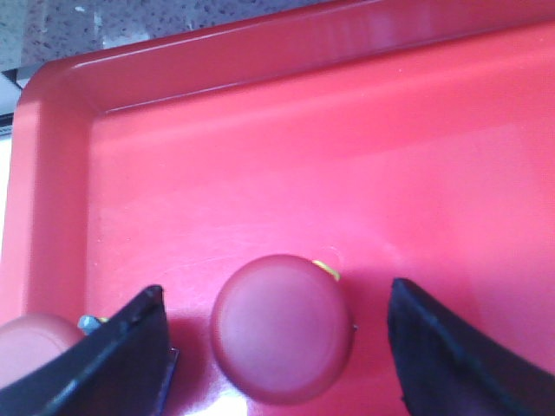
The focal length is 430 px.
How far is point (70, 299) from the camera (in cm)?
19.4
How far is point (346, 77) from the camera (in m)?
0.227
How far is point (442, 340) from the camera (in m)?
0.083
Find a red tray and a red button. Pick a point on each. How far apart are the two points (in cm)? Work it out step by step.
Red tray: at (176, 159), depth ≈ 22.3 cm
Red button: at (282, 325), depth ≈ 11.1 cm
Offset across the image ≈ 7.5 cm
Depth offset = 22.3 - 11.1 = 11.2 cm
Straight-line distance = √(offset across the image² + depth offset²) = √(7.5² + 11.2²) = 13.5 cm
